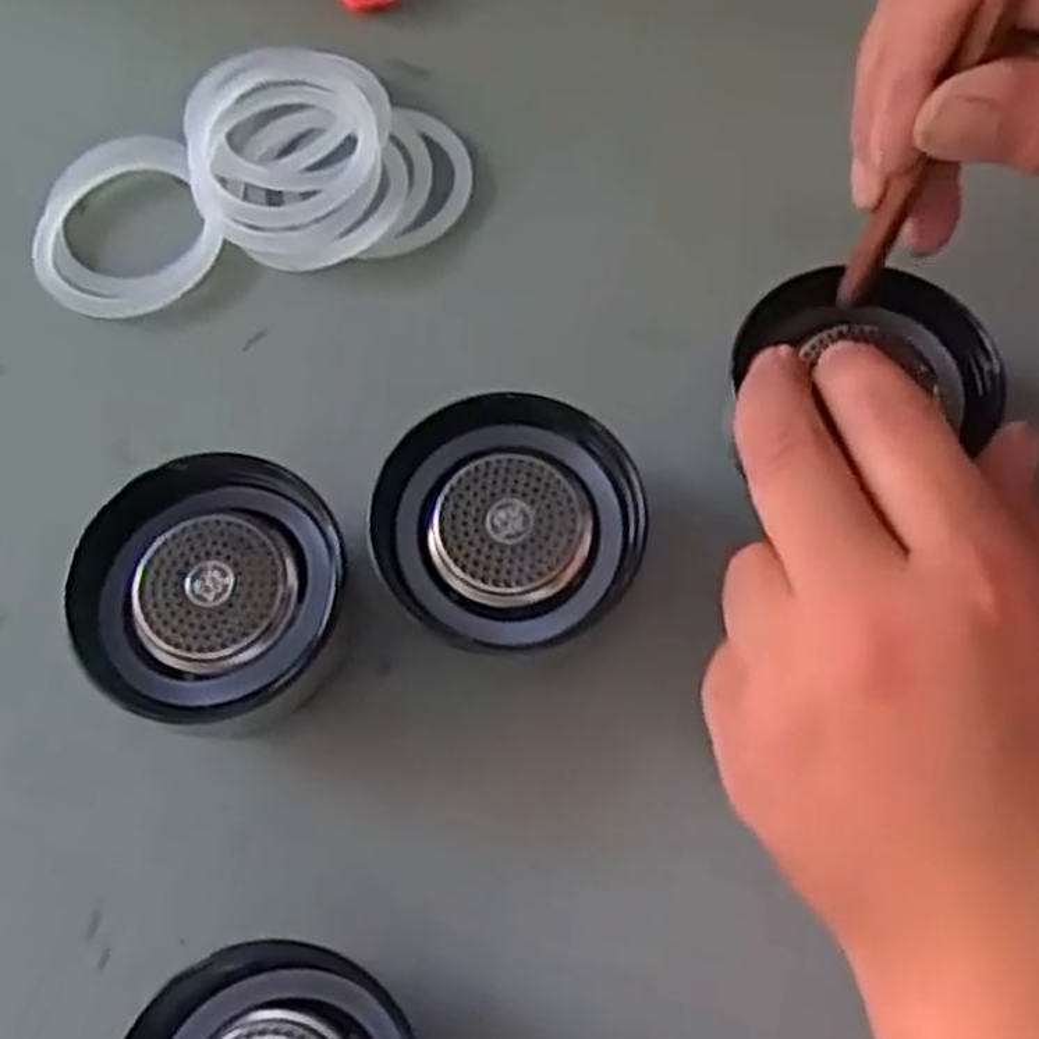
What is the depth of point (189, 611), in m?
0.26
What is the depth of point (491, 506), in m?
0.27
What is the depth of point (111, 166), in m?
0.33
